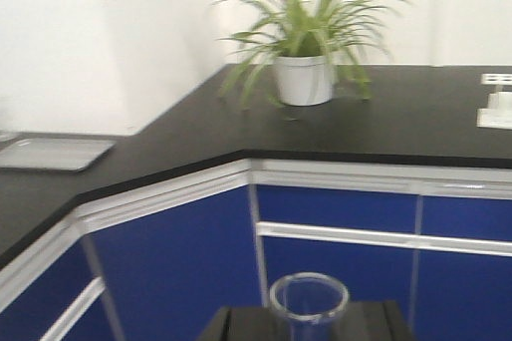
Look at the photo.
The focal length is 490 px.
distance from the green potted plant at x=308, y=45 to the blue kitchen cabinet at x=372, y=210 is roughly 450 millimetres
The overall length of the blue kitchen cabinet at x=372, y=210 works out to 366 millimetres.
